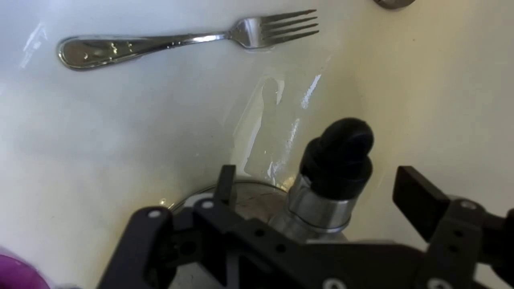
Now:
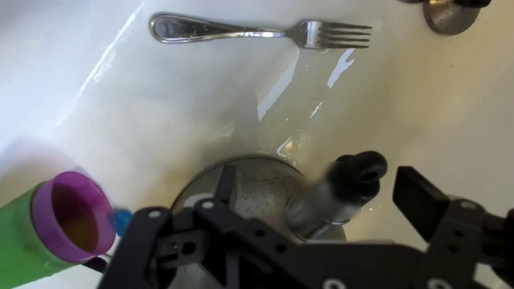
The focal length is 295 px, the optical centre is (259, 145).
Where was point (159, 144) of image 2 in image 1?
[102, 194]
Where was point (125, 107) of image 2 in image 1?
[46, 157]
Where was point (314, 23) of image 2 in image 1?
[252, 20]
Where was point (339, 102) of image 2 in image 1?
[306, 101]
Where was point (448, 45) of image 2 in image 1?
[401, 20]
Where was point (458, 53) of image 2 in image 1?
[413, 25]
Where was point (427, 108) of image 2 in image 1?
[401, 88]
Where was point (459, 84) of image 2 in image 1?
[425, 57]
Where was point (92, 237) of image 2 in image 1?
out of view
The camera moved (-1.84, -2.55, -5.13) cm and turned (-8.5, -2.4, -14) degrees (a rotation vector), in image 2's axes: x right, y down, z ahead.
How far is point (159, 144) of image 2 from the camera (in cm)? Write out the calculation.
Same point in image 1: (102, 194)
Lens distortion: small
Corrected for the turn = (102, 194) rotated by (8.5, 2.4, 14) degrees = (116, 113)
Parallax in x = 116 − 159 = -43 px
Pixels from centre = 116 − 259 = -143 px
Depth = (focal length × move right − pixels from centre × move ahead) / parallax = (295 × (-1.84) − (-143) × (-5.13)) / (-43) = (-542.8 − 733.59) / (-43) = -1276.39 / (-43) = 29.7 cm
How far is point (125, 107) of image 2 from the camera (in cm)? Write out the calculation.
Same point in image 1: (46, 157)
Lens distortion: small
Corrected for the turn = (46, 157) rotated by (8.5, 2.4, 14) degrees = (69, 64)
Parallax in x = 69 − 125 = -56 px
Pixels from centre = 69 − 259 = -190 px
Depth = (focal length × move right − pixels from centre × move ahead) / parallax = (295 × (-1.84) − (-190) × (-5.13)) / (-56) = (-542.8 − 974.7) / (-56) = -1517.5 / (-56) = 27.1 cm
